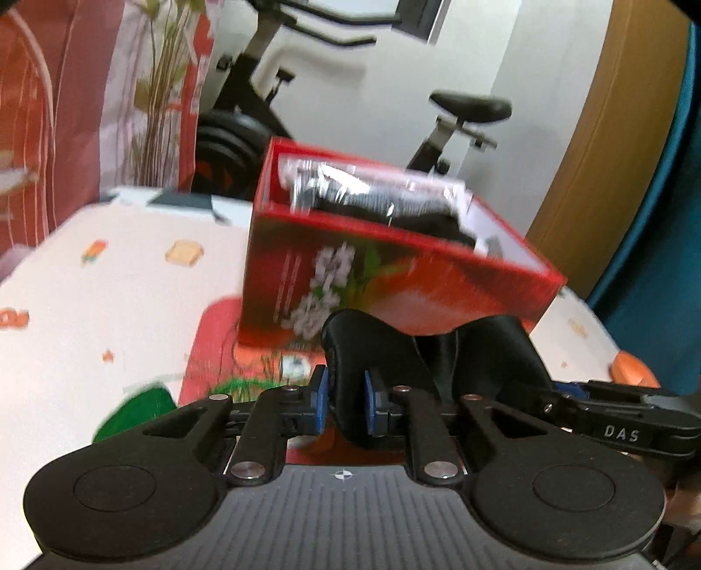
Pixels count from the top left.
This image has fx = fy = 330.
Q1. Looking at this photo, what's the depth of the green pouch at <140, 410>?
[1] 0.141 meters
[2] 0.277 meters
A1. 1

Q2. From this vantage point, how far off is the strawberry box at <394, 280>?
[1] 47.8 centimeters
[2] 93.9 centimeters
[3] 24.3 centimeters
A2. 3

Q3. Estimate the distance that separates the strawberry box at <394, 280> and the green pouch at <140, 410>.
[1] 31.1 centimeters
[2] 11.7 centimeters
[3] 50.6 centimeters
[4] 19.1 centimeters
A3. 4

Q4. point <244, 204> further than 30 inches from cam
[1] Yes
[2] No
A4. 2

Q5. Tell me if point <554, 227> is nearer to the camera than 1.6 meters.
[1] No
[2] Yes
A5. 2

